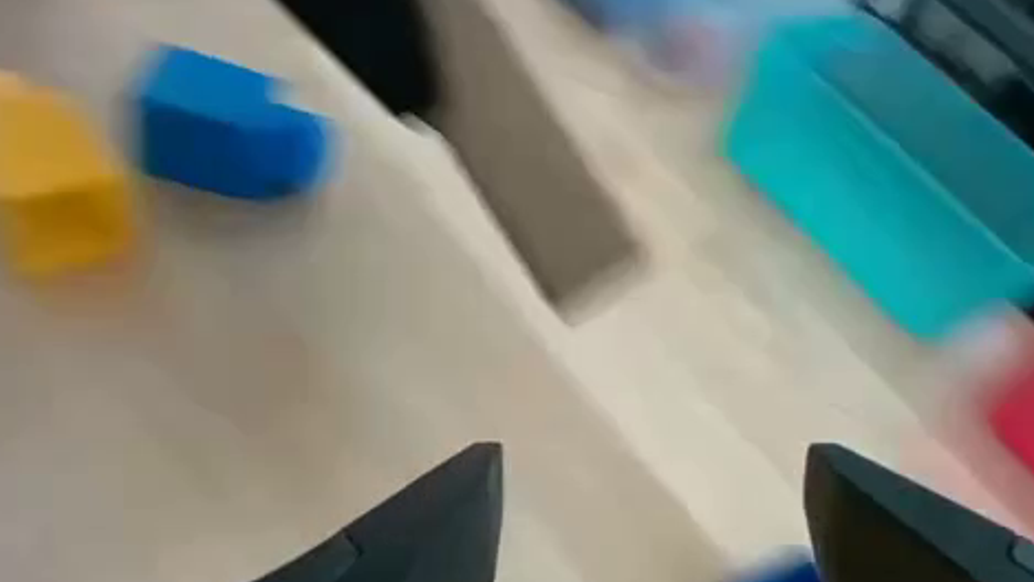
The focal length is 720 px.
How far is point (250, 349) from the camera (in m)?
0.218
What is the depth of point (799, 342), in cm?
32.6
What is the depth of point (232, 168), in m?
0.238
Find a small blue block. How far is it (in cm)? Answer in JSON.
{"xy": [225, 142], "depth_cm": 23.1}
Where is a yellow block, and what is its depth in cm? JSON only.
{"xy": [40, 168], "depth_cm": 19.0}
